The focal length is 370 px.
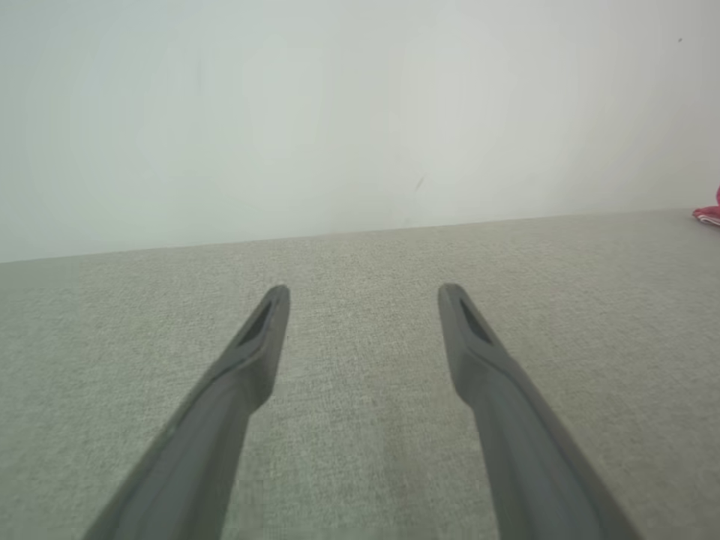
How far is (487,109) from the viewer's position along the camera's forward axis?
19.70 inches

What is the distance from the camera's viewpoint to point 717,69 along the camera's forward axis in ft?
1.792

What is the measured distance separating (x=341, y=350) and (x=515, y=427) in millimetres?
135

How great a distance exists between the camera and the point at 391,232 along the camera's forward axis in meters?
0.362

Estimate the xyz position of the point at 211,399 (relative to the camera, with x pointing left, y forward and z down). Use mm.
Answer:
(28, 67, 25)

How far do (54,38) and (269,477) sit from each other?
1.600ft

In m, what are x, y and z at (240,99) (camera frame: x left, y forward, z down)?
(0.141, 0.431, -0.202)

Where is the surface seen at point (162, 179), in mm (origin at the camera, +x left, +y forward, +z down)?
(246, 449, -113)

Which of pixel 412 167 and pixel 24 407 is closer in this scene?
pixel 24 407

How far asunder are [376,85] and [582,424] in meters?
0.432

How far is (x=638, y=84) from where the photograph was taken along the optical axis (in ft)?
1.742

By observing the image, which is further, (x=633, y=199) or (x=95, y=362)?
(x=633, y=199)

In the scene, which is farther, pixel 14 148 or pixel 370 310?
pixel 14 148

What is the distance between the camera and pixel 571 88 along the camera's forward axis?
0.512m

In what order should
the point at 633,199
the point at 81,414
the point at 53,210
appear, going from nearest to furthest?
1. the point at 81,414
2. the point at 53,210
3. the point at 633,199

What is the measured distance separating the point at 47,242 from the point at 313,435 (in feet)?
1.624

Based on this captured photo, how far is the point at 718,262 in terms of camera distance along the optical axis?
30.1 centimetres

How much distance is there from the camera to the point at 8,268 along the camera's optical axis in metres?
0.303

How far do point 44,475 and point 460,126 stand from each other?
1.752ft

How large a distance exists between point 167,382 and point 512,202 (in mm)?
548

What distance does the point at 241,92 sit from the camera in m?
0.428

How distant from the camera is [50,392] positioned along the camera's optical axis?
16.8 cm

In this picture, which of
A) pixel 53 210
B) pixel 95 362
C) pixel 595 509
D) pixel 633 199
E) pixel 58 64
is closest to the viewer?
pixel 595 509
